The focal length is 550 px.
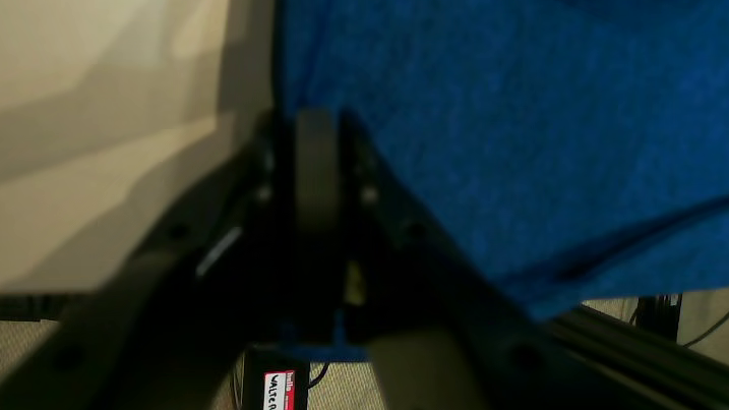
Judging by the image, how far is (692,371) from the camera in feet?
0.982

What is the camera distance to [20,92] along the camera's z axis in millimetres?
99

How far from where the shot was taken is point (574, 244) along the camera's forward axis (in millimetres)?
171

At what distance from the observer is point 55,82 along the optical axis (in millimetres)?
101

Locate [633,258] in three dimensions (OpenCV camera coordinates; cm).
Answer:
(8.2, 1.6, 18.1)

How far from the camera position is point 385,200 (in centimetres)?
9.0

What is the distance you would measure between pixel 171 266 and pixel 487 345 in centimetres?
4.2

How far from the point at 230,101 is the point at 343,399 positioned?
0.977 m

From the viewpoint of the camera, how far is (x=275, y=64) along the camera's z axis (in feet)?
0.394

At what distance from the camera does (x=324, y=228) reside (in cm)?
9.6

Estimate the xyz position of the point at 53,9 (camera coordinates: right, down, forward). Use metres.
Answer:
(-0.060, -0.038, 0.098)

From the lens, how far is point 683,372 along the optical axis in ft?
0.982

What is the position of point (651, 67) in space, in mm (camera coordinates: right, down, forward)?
(83, -41, 169)

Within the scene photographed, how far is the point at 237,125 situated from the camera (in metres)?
0.121
